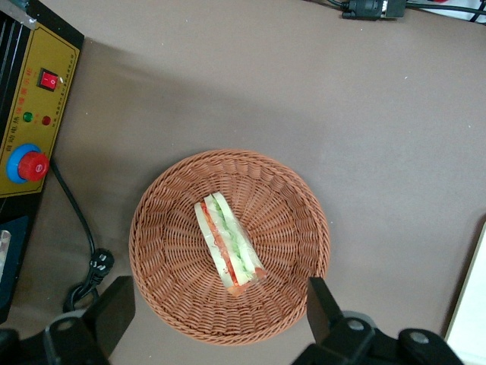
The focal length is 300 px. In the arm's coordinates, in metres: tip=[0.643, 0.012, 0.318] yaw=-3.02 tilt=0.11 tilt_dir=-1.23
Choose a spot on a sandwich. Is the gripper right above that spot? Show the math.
Sandwich: at (228, 242)
Going straight down, the gripper lands at: (241, 208)
Offset right in the picture ≈ -0.015 m
Offset up in the picture ≈ -0.033 m
Picture right, in the arm's axes = (cos(yaw), sin(yaw)) = (cos(-3.02), sin(-3.02)) = (-0.993, -0.121)
Picture up, in the arm's axes = (-sin(yaw), cos(yaw)) = (0.121, -0.993)
Move = offset right * picture right + offset up * picture up = -0.015 * (-0.993, -0.121) + (-0.033) * (0.121, -0.993) = (0.011, 0.035) m
Goal = tip + move = (0.643, 0.012) + (0.011, 0.035) = (0.654, 0.047) m
Distance to move = sqrt(0.011^2 + 0.035^2) = 0.037 m
Lined up (within 0.02 m)? 0.037 >= 0.02, so no
